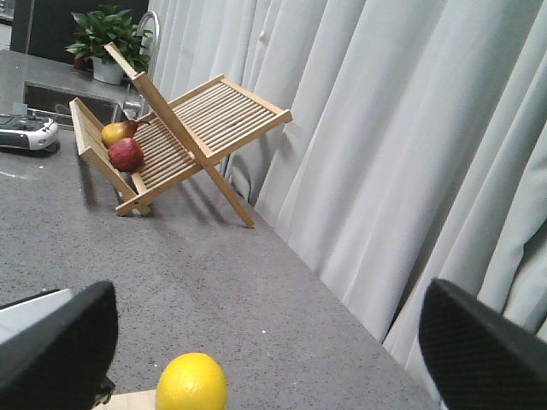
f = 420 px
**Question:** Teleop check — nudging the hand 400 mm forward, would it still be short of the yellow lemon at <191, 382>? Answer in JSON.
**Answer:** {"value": false}

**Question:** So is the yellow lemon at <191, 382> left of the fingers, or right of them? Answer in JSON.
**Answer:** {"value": "left"}

